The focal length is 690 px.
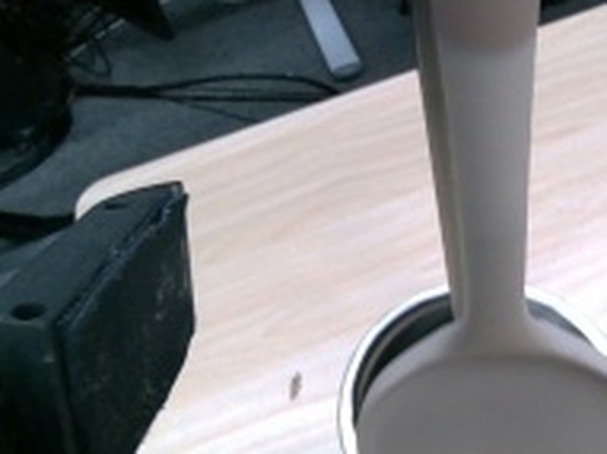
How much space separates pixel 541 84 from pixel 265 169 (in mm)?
206

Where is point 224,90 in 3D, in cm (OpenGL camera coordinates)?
(-16.2, 29.0, -150.0)

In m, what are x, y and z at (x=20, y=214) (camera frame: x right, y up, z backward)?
(-0.501, 0.023, -1.318)

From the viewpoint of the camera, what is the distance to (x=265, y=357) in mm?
393

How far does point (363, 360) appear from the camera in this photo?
367mm

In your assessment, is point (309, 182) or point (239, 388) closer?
point (239, 388)

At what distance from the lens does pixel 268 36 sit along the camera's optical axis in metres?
1.587

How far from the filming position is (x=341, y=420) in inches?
13.86

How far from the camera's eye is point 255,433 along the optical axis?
36.7cm

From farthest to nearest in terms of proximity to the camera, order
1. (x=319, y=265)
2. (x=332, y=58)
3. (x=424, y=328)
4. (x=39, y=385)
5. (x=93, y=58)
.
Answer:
(x=93, y=58) → (x=332, y=58) → (x=319, y=265) → (x=424, y=328) → (x=39, y=385)

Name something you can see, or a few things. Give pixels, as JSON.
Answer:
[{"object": "spatula", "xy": [503, 430]}]

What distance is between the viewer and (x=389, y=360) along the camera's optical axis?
0.366 meters

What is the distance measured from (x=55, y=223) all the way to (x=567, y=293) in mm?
1137

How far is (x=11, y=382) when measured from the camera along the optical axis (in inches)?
2.93

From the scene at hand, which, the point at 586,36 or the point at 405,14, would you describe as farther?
the point at 405,14

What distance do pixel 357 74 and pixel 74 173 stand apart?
59.9cm

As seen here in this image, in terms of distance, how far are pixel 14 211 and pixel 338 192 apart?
110.6 centimetres

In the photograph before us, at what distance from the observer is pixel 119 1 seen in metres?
1.530
